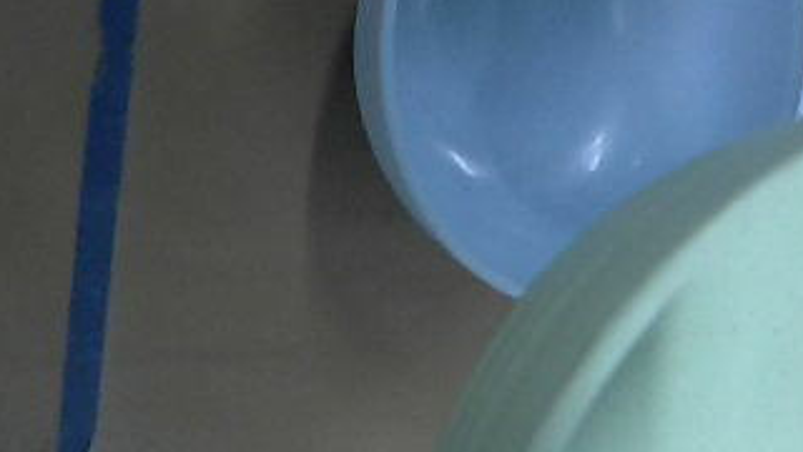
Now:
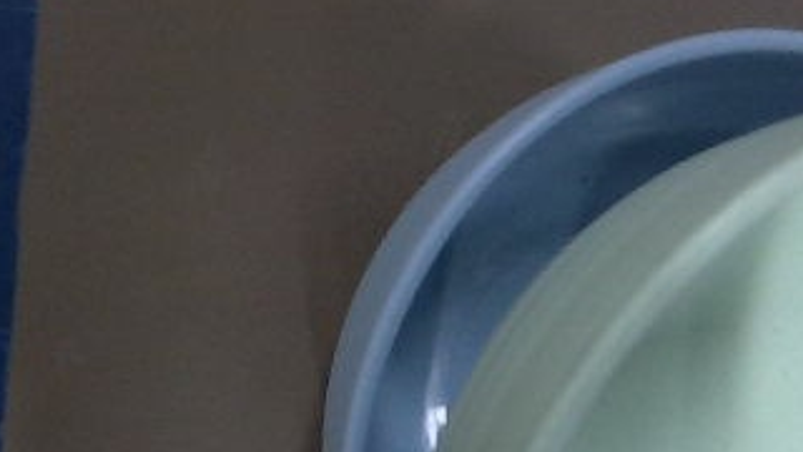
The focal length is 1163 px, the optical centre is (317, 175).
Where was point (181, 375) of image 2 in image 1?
[253, 19]
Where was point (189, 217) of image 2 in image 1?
out of view
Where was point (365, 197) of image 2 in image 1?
out of view
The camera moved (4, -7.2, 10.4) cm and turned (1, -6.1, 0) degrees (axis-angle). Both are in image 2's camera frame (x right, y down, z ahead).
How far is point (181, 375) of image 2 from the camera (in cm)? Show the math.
In image 1: (253, 19)
Lens distortion: small
With the camera's turn undone = (253, 19) rotated by (-1, 6.1, 0) degrees = (377, 40)
Disparity in y = 40 - 375 = -335 px
Pixels from centre = 40 - 175 = -135 px
Depth = (focal length * move down - pixels from centre * move ahead) / disparity = (1163 * (-7.2) - (-135) * 10.4) / (-335) = (-8373.6 - (-1404)) / (-335) = -6969.6 / (-335) = 20.8 cm
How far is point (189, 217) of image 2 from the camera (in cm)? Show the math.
In image 1: out of view, so can't triangulate
Depth by eye: about 20.7 cm
